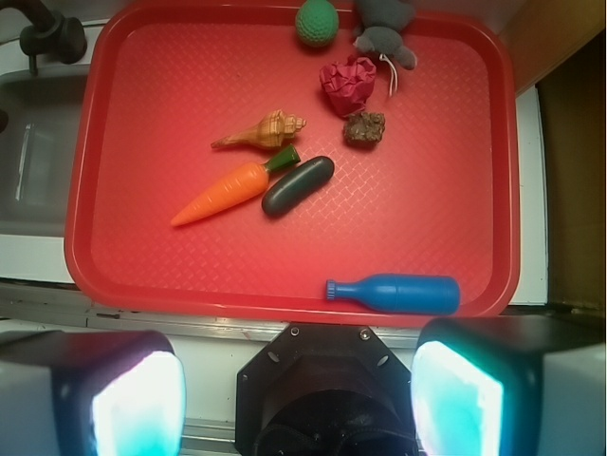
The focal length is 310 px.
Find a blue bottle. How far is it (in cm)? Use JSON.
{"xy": [398, 294], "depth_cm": 25.5}
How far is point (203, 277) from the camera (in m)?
0.281
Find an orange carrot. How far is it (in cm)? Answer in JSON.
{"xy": [229, 193], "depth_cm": 26.6}
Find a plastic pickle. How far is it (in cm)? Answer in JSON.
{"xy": [299, 186], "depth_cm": 26.9}
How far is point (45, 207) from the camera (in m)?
0.291
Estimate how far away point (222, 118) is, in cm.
29.5
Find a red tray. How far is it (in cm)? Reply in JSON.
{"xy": [493, 171], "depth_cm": 28.6}
